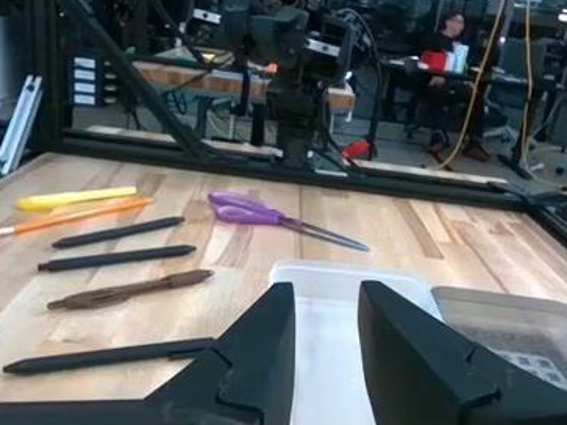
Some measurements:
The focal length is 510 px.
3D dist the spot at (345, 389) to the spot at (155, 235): 27.3 cm
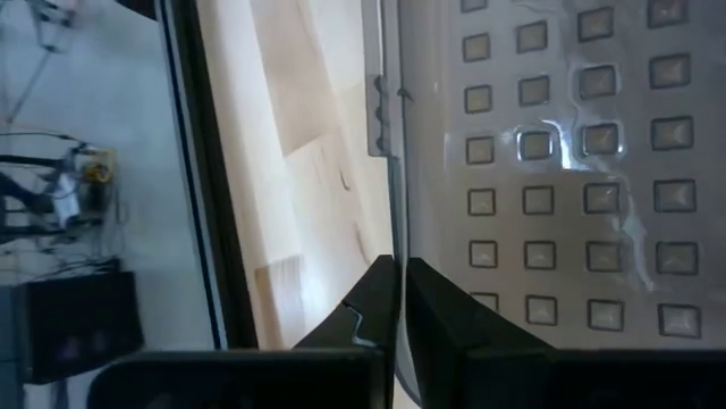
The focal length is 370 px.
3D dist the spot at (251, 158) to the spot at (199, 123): 4.4 cm
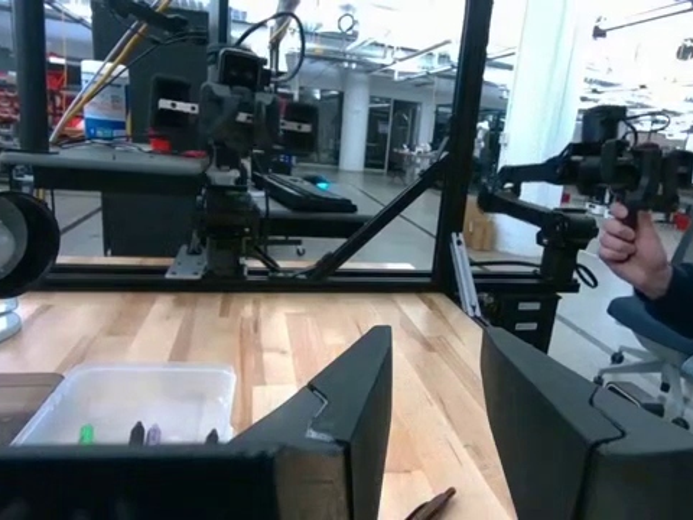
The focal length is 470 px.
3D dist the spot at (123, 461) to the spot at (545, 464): 6.0 cm
